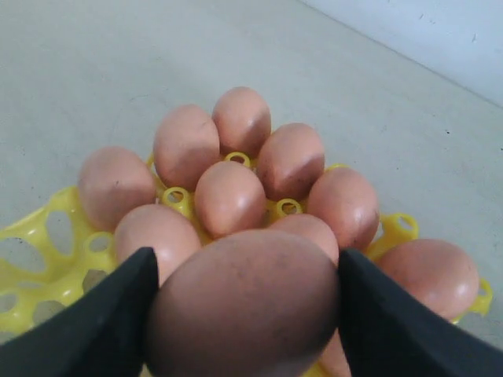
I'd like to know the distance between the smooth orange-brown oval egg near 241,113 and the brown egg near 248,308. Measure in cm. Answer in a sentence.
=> It's about 17.4 centimeters.
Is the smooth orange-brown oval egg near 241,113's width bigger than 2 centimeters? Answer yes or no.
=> yes
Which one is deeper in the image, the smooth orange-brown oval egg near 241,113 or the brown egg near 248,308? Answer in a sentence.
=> The farther one is the smooth orange-brown oval egg.
